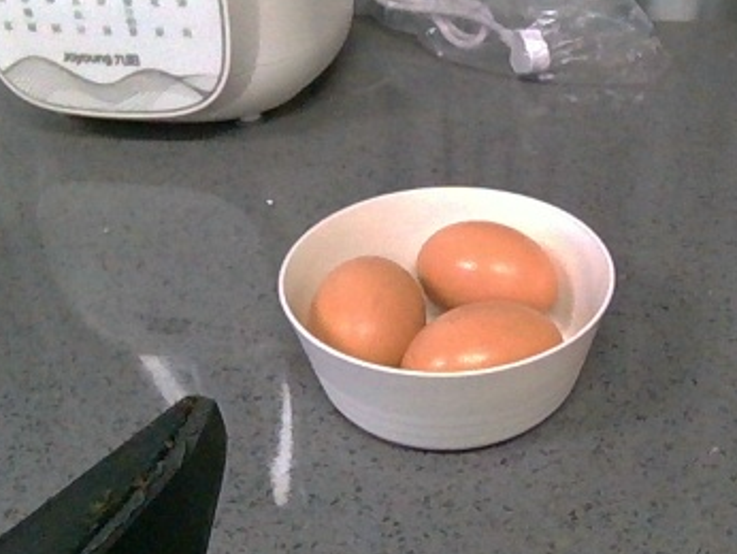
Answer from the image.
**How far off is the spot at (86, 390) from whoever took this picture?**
0.337 m

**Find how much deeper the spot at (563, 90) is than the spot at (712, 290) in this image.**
0.209 m

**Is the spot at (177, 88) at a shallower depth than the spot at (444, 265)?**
no

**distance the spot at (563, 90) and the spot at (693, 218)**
0.187 m

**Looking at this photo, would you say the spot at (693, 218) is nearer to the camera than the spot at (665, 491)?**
no

